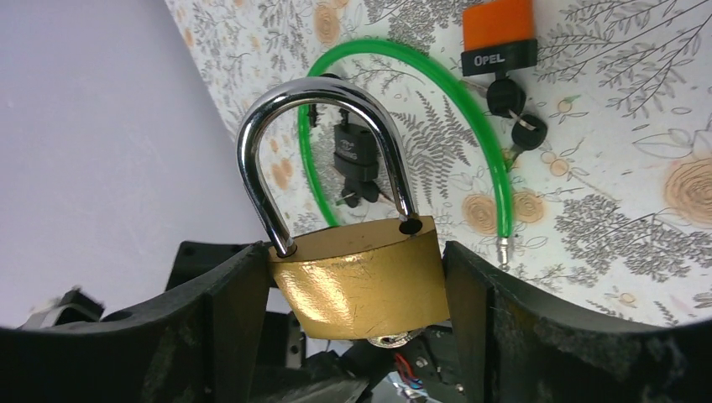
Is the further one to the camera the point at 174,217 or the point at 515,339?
the point at 174,217

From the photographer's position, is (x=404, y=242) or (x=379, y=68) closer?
(x=404, y=242)

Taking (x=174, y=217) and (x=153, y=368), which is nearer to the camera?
(x=153, y=368)

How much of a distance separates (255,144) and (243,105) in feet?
1.64

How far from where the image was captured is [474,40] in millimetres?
232

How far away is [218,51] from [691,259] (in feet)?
2.00

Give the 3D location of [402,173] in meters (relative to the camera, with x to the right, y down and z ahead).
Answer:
(0.015, -0.011, 0.127)

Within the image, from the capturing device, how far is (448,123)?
0.986ft

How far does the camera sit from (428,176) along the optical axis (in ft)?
1.12

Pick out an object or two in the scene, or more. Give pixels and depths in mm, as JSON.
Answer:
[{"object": "brass padlock", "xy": [361, 281], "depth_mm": 129}, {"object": "small black padlock", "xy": [354, 151], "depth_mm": 366}]

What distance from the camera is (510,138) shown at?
265mm

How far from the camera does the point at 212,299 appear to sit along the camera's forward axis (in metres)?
0.09

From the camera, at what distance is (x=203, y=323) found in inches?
3.32

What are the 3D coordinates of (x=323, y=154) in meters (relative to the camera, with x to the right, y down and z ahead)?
(-0.045, -0.064, 0.460)

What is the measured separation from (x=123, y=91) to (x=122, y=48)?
86 mm

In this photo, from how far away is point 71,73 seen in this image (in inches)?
24.60

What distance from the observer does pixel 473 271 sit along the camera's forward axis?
0.11 meters

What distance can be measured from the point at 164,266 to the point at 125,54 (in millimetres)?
404
